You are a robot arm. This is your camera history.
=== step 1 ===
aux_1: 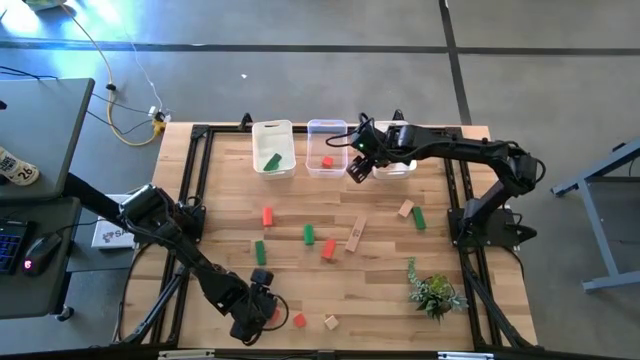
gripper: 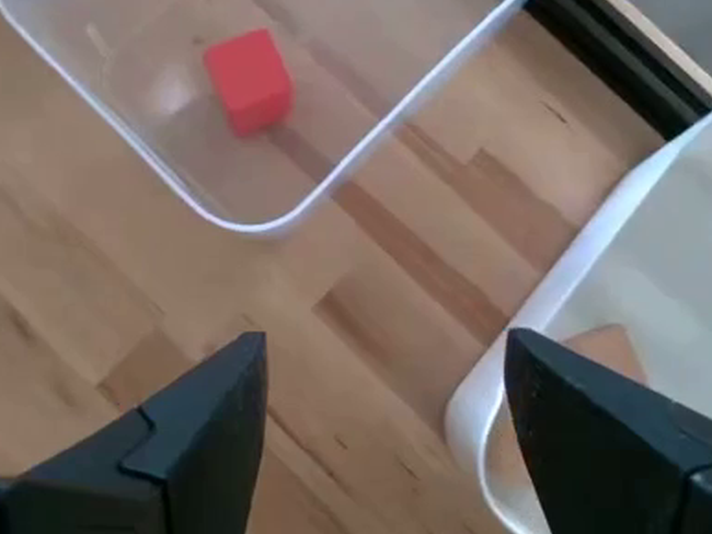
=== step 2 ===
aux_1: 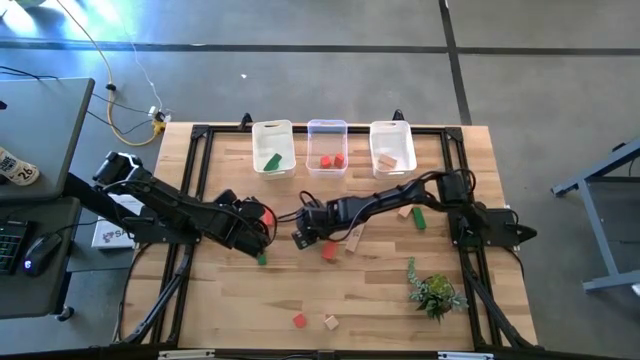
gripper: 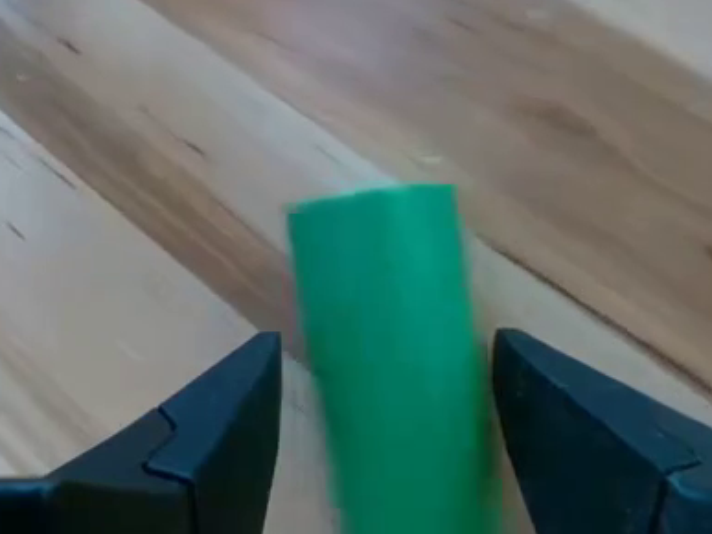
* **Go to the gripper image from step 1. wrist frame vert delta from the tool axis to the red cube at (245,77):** Up by 0.036 m
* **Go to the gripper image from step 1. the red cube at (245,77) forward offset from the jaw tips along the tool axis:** 0.167 m
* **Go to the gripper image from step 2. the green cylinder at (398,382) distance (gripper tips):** 0.010 m
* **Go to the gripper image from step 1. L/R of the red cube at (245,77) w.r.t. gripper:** Left
